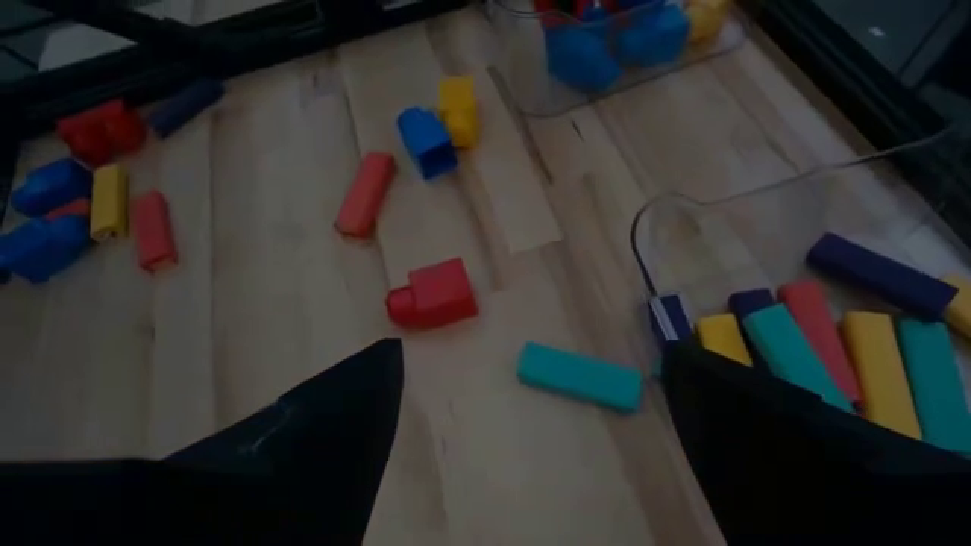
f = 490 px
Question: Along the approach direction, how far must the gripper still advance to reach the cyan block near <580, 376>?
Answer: 16.8 cm.

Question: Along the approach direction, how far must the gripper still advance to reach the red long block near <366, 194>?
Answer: 29.5 cm.

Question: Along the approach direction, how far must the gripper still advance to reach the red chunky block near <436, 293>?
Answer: 20.5 cm.

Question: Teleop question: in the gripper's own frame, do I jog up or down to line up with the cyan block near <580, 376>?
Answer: Down.

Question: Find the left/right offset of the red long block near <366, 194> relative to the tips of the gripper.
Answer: 11.0 cm left.

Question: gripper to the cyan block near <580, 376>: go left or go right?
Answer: Right.

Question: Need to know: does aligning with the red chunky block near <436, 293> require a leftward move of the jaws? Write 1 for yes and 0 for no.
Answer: 1

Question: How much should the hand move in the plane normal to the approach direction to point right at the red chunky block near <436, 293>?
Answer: 4.7 cm left and 7.0 cm down.

